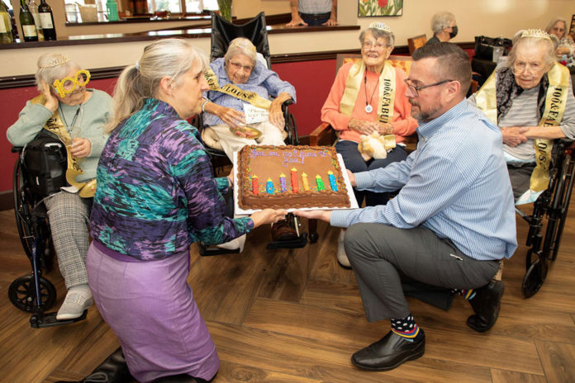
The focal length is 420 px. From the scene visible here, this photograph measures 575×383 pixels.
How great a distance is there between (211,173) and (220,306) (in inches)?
36.4

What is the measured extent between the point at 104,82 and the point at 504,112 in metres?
2.66

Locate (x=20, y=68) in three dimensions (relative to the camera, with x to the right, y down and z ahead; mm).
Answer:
(-1738, -803, 2734)

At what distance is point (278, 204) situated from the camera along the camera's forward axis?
5.64ft

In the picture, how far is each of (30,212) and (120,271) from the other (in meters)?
0.89

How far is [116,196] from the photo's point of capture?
1.30 m

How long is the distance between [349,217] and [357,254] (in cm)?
16

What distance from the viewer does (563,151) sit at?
216 centimetres

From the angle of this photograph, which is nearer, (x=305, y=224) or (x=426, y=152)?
(x=426, y=152)

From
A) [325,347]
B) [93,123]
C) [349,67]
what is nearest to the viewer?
[325,347]

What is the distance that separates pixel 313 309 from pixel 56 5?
5.29 metres

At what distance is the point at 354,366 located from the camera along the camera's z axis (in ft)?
5.64

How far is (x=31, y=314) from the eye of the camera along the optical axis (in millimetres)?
1995

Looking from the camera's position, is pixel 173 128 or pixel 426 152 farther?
pixel 426 152

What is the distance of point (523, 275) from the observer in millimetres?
2279

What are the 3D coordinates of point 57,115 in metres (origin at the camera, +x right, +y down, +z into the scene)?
(-1.12, -0.37, 2.05)

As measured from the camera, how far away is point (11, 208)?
303cm

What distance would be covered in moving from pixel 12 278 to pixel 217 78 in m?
1.62

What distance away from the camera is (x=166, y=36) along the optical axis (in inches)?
129

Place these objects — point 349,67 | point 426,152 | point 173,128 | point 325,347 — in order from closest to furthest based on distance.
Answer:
point 173,128
point 426,152
point 325,347
point 349,67

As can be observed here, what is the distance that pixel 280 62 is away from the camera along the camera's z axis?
12.5 feet

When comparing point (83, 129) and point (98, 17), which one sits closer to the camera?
point (83, 129)

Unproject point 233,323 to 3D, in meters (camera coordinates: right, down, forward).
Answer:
(-0.25, 0.61, 1.95)
